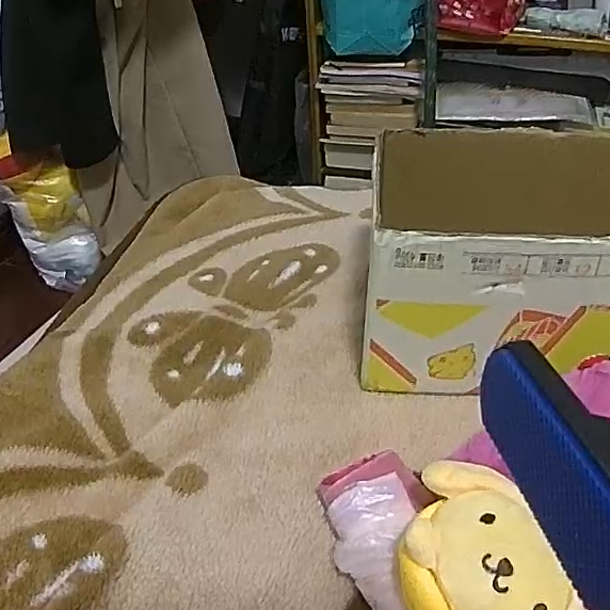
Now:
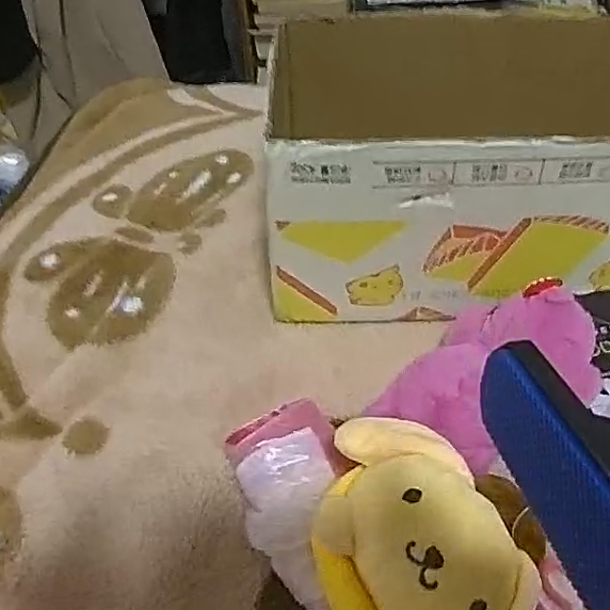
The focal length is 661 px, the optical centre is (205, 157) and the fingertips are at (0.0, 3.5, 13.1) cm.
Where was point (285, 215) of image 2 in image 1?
[385, 295]
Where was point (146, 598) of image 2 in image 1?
out of view
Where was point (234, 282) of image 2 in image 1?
[324, 358]
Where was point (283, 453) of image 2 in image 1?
[371, 493]
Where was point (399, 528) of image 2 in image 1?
[476, 544]
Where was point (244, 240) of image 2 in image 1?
[333, 323]
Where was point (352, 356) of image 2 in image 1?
[426, 424]
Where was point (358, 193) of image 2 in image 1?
[448, 279]
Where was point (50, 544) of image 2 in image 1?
[152, 568]
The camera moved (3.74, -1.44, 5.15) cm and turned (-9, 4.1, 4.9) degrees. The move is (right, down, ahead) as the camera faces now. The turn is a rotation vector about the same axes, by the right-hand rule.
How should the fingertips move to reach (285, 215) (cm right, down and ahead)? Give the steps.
Same point in image 1: (385, 295)
Lens distortion: too large to triangulate
Estimated depth ≈ 29.2 cm
Right of the camera = (x - centre x) × depth / focal length = (285 - 205) × 29.2 / 661 = 3.5 cm
Down from the camera = (y - centre y) × depth / focal length = (215 - 157) × 29.2 / 661 = 2.6 cm
From the fingertips = (right, down, depth) - fingertips = (3.5, 2.6, 29.2) - (0.0, 3.5, 13.1) = (3.5, -0.9, 16.1) cm
Between the fingers? no
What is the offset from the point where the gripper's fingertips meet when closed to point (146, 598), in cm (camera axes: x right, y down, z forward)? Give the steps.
Same point in image 1: out of view, so can't triangulate
Estimated depth ≈ 22.4 cm
Right of the camera ≈ -2.4 cm
Down from the camera ≈ 18.0 cm
From the fingertips = (right, down, depth) - fingertips = (-2.4, 18.0, 22.4) - (0.0, 3.5, 13.1) = (-2.4, 14.5, 9.3) cm
Between the fingers? no
